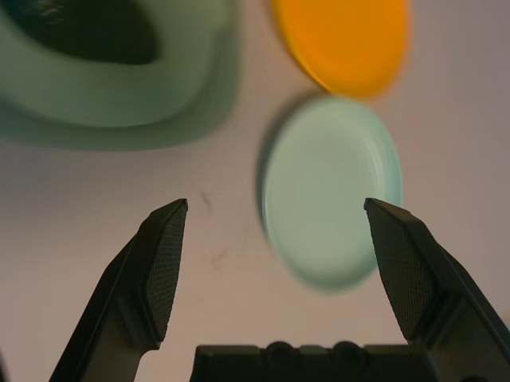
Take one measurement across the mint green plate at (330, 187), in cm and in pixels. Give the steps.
True span ≈ 18.3 cm
Endpoints: (296, 275), (363, 107)
Span in the image = sqrt((363 - 296)^2 + (275 - 107)^2) = 181 px
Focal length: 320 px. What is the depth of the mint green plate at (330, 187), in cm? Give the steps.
Depth = focal length * true span / span in the image = 320 * 18.3 / 181 = 32.4 cm
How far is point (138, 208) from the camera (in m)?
0.236
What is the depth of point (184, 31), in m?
0.240
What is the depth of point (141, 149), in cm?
23.4
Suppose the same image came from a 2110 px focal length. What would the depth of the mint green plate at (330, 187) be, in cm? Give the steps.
Depth = focal length * true span / span in the image = 2110 * 18.3 / 181 = 213.3 cm
